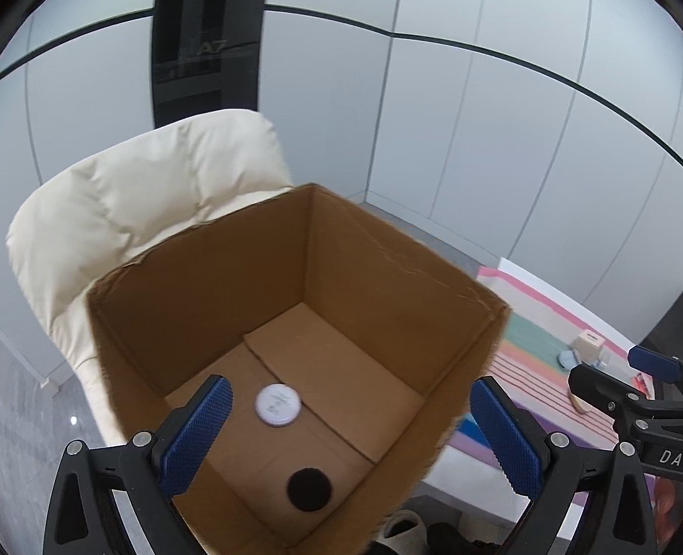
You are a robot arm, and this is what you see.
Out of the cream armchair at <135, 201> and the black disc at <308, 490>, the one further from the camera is the cream armchair.
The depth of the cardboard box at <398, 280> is 32.2 cm.
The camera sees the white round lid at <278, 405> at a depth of 32.3 cm.
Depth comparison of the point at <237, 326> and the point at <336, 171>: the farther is the point at <336, 171>.
